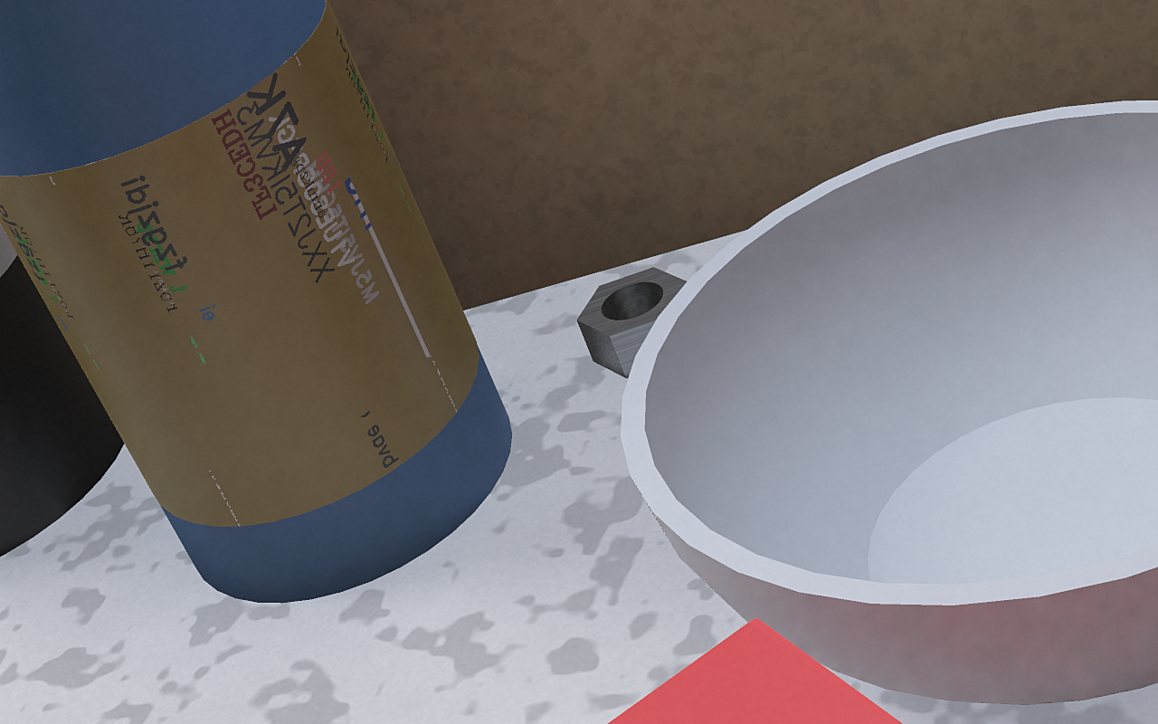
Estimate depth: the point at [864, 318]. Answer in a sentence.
The depth is 27.1cm.
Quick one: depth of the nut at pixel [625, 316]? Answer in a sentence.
It's roughly 32.2cm from the lens.
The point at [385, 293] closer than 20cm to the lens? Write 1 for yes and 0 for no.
0
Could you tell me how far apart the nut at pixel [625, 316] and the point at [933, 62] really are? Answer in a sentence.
It comes to 6.4cm.
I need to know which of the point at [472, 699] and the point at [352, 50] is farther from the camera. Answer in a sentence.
The point at [352, 50] is the farther one.
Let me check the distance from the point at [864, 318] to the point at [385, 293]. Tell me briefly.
Somewhere around 6.6cm.
